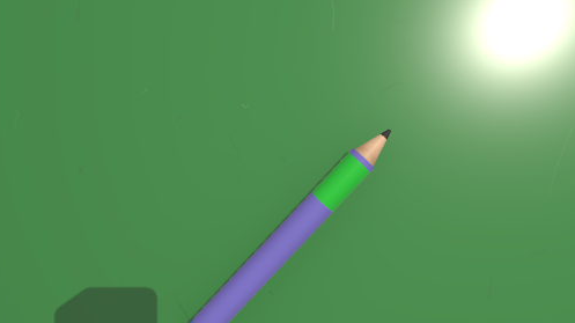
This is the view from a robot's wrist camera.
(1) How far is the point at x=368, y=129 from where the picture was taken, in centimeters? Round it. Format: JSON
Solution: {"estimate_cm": 17}
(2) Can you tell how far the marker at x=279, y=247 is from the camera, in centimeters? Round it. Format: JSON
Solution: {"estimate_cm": 17}
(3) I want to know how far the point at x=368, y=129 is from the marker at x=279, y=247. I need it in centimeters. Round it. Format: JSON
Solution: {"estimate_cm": 6}
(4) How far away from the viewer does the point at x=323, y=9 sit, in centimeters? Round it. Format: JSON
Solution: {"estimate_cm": 18}
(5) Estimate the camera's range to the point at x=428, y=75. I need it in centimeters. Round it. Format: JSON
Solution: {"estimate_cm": 17}
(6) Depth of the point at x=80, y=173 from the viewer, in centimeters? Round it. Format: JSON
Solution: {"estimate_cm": 19}
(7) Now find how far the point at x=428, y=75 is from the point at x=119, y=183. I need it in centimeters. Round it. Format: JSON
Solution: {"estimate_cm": 13}
